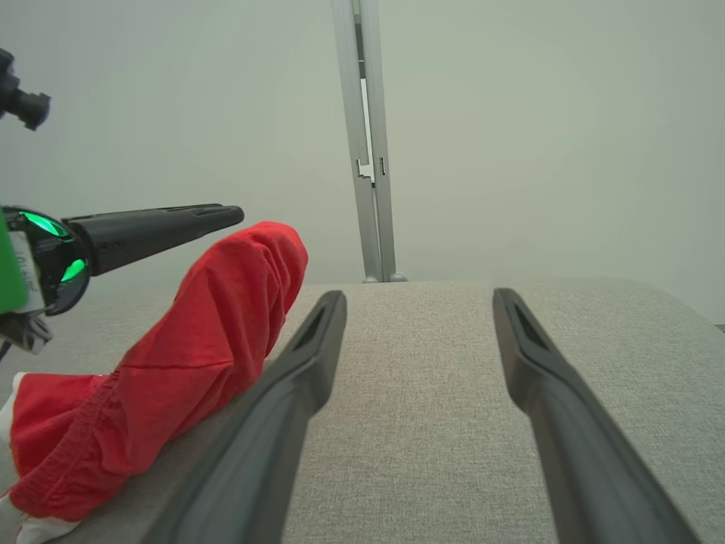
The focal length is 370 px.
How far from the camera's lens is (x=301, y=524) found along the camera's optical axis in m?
0.23

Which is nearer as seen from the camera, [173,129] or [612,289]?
[612,289]

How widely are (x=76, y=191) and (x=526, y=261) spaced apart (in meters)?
0.93

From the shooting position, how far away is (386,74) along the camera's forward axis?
664 millimetres

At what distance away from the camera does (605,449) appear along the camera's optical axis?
0.06 metres

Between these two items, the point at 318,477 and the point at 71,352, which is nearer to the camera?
the point at 318,477

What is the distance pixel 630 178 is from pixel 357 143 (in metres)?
0.54

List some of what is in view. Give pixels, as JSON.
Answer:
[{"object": "garment", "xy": [226, 316]}]

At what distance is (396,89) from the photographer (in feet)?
2.21

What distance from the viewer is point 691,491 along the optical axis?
20.8 centimetres

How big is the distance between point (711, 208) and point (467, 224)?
1.615 ft

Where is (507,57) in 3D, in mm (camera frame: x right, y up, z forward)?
(256, 382, 627)

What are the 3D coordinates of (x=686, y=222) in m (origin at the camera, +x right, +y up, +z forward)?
(0.660, 0.101, 0.678)

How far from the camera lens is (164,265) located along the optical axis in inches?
33.44

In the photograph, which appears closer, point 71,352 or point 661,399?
point 661,399

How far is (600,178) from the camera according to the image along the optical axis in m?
0.67

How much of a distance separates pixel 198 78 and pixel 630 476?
2.638 feet

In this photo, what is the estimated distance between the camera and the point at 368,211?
761 mm
